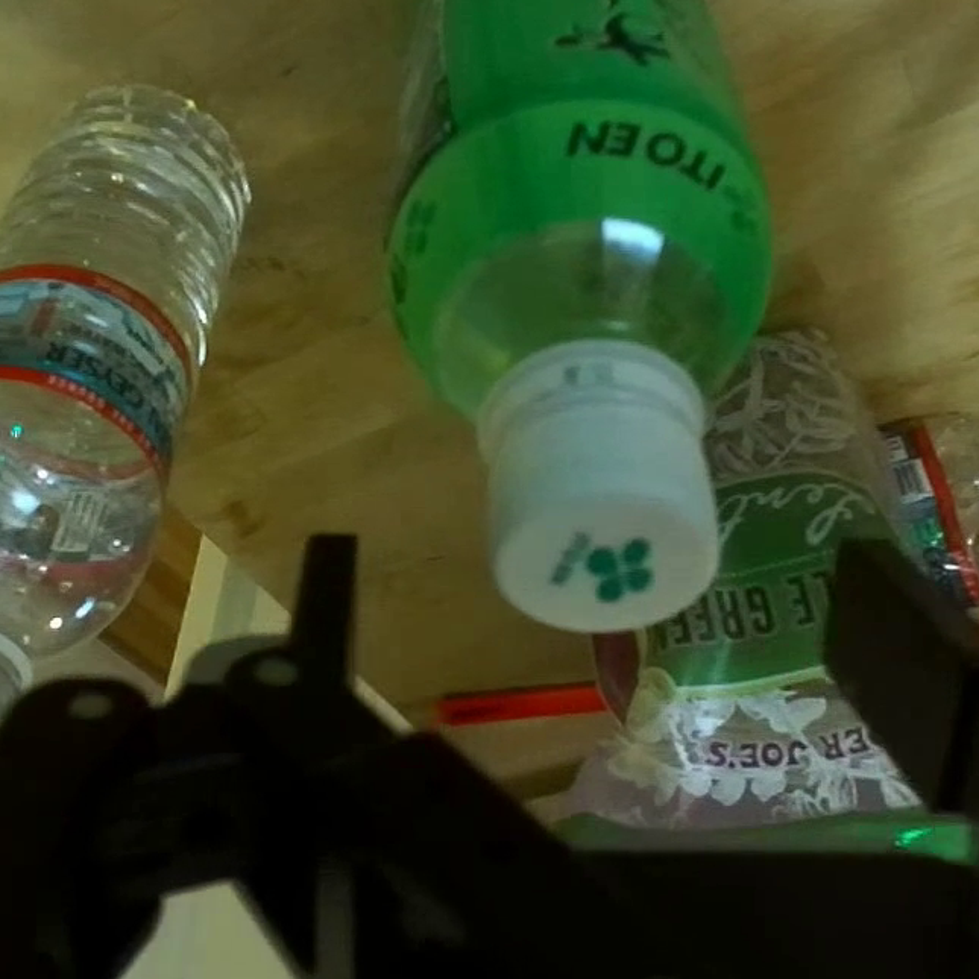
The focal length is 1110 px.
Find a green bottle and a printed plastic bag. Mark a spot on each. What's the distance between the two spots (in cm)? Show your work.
Green bottle: pixel (580, 223), depth ≈ 16.0 cm
Printed plastic bag: pixel (773, 632), depth ≈ 28.1 cm
Difference in the image plane ≈ 10.4 cm
Depth difference = 28.1 − 16.0 = 12.1 cm
Straight-line distance = √(difference in the image plane² + depth difference²) = √(10.4² + 12.1²) = 16.0 cm
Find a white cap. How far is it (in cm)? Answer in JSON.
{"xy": [606, 512], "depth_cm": 13.6}
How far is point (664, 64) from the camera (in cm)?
17.8
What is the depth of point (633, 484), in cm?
13.6
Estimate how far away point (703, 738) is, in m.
0.274
